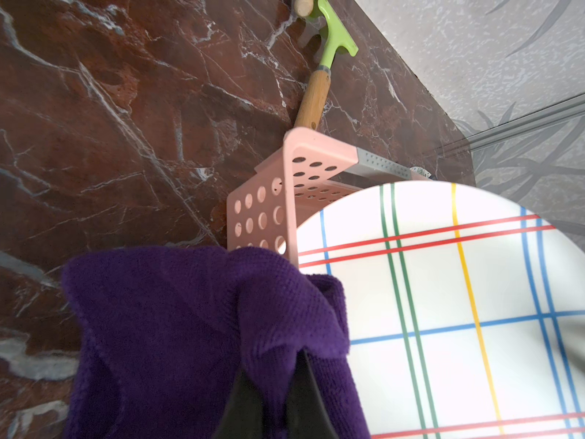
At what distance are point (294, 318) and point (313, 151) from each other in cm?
9.2

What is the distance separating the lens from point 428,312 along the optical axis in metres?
0.18

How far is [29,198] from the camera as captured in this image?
11.4 centimetres

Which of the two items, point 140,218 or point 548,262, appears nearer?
point 140,218

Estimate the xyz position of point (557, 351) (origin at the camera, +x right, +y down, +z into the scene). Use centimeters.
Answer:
(16.7, 7.9, 17.1)

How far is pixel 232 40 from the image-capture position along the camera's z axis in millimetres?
218

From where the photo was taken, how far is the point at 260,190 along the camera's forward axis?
14.0 centimetres

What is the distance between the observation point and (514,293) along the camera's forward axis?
17.4 cm

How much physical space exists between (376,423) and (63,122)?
0.851 ft

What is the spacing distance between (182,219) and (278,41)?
0.21 m

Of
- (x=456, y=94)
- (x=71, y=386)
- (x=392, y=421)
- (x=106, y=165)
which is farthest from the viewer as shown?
(x=456, y=94)

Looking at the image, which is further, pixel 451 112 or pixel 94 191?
pixel 451 112

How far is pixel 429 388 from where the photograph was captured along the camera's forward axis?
0.571 ft

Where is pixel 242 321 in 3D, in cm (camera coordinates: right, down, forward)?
(-1.5, 2.8, 7.2)

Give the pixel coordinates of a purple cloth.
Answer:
(172, 323)

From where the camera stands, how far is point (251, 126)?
21.5 centimetres

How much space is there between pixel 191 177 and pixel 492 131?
0.87 metres

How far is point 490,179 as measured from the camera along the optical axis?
739 millimetres
